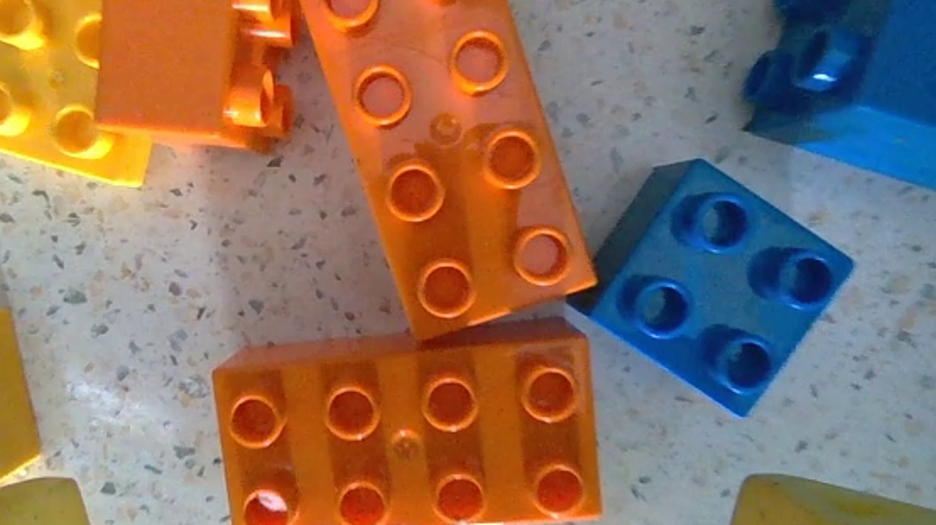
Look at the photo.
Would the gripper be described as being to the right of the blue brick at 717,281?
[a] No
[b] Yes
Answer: a
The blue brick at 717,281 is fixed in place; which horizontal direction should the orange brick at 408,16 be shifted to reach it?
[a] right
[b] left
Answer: a
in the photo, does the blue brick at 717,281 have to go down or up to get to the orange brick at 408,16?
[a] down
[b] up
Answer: b
